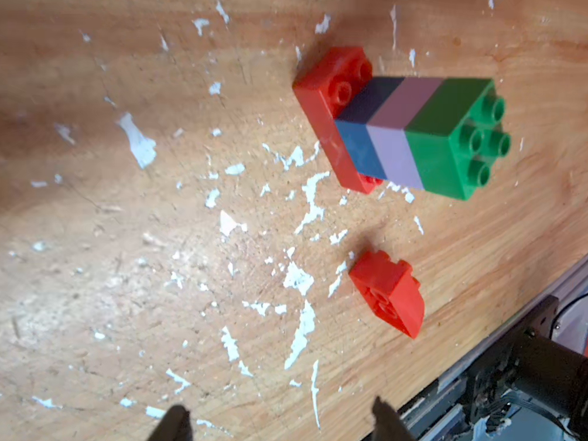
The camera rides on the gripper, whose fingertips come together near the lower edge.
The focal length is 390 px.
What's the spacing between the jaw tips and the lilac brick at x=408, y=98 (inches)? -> 5.0 in.
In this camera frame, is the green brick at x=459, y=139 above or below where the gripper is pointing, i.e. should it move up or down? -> Up.
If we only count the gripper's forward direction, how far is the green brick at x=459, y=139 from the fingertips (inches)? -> 2.9 in.
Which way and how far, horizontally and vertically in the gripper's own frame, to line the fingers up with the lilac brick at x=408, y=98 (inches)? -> Right: 2.2 in and up: 2.0 in.
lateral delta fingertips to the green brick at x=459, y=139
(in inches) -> Right: 2.6 in.
